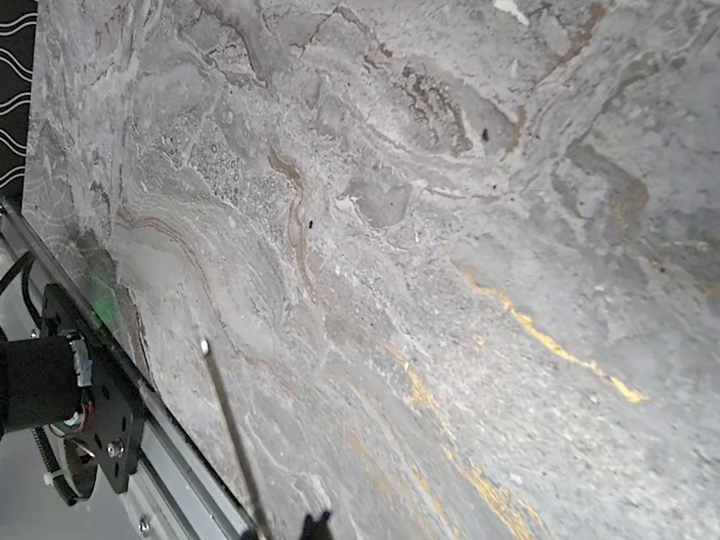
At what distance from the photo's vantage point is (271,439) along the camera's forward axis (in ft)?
0.900

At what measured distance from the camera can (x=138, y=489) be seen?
365mm

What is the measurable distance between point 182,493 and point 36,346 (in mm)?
159

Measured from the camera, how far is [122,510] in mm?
386

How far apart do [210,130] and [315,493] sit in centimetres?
18.4

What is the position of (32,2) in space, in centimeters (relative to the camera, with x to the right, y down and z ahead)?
(-36.1, -27.6, 55.5)

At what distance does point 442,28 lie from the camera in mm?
198

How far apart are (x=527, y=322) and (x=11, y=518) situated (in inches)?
25.71

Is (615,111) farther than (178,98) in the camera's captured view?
No

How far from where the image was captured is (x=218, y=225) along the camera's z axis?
298 millimetres

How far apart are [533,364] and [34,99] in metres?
0.544

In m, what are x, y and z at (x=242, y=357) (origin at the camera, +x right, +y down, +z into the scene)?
(-0.064, 0.042, 0.288)

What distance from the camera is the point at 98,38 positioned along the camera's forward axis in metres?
0.403

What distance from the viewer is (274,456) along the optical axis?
274 millimetres

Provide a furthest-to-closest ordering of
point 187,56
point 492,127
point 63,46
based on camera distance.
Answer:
point 63,46, point 187,56, point 492,127

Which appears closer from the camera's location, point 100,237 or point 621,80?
point 621,80

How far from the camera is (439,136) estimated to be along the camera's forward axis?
20.1 centimetres
